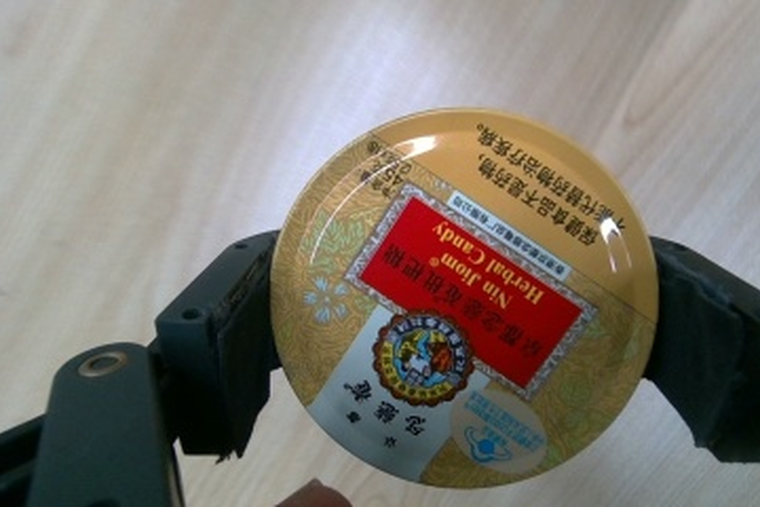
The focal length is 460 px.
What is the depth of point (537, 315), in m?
0.075
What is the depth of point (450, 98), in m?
0.165
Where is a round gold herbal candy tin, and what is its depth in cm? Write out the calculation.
Pixel: (465, 273)
Edges: (271, 298), (655, 298)
Span in the image = 655 - 271 = 384 px
Physical span ≈ 6.6 cm
Depth = focal length · physical span / span in the image = 460 · 6.6 / 384 = 7.9 cm
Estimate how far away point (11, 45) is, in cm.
18.4
